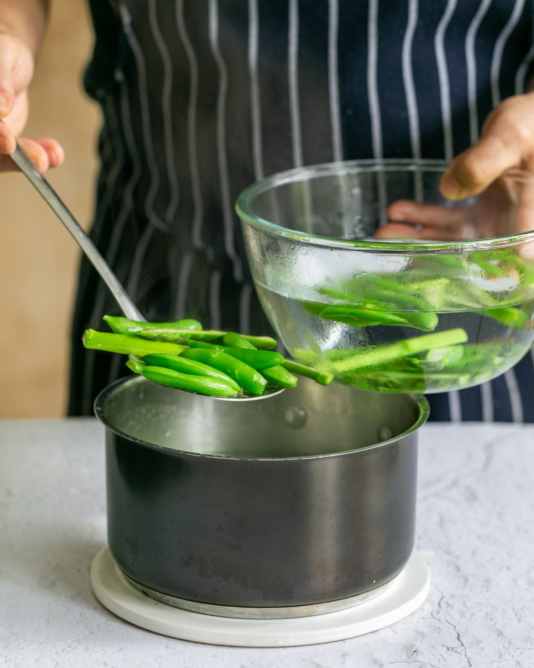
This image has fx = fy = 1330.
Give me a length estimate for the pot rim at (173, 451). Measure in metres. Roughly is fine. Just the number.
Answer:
0.18
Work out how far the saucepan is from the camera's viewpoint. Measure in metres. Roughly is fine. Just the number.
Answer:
0.67
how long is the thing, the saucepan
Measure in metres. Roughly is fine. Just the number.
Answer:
0.16
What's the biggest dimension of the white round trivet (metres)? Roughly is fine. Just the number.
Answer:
0.17
